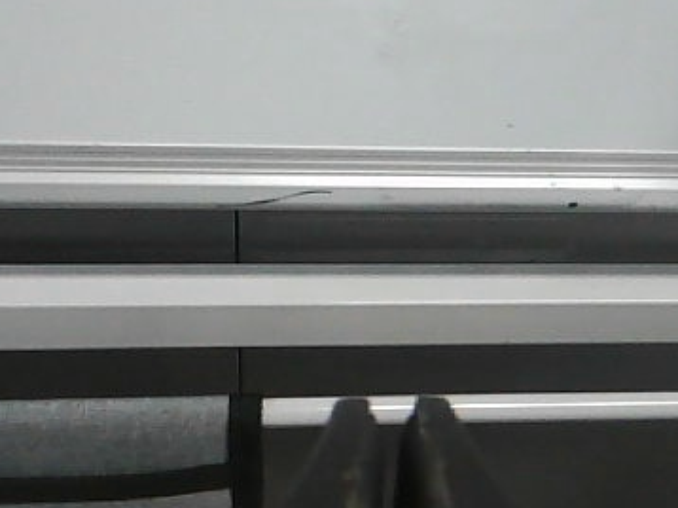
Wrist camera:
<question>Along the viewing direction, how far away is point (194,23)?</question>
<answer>Approx. 241 mm.</answer>
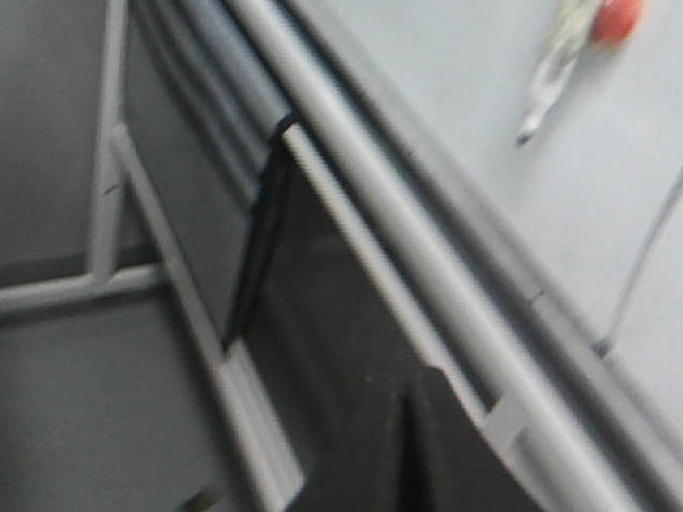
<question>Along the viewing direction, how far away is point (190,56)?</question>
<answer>Approx. 751 mm.</answer>
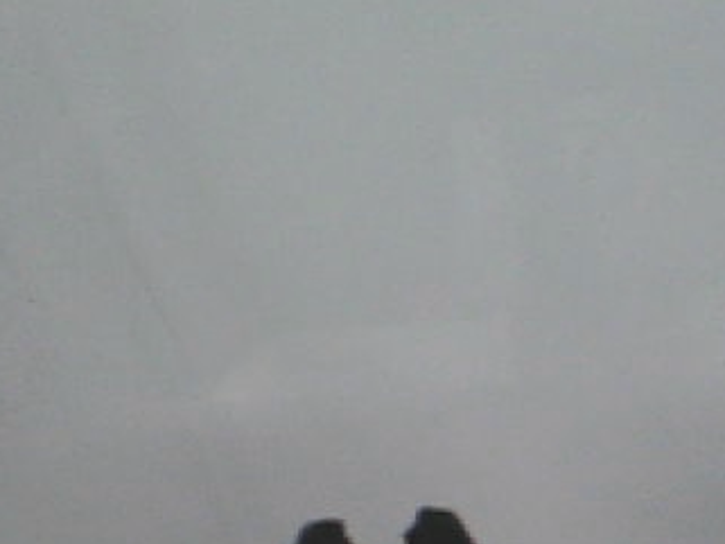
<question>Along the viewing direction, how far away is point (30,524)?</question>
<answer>Approx. 448 mm.</answer>
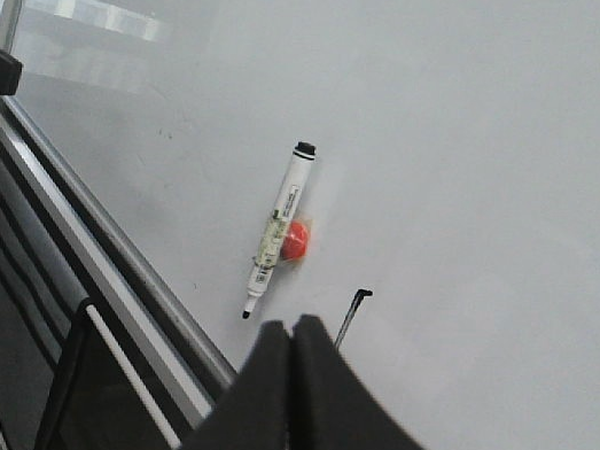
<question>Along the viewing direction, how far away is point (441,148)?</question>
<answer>Approx. 325 mm.</answer>
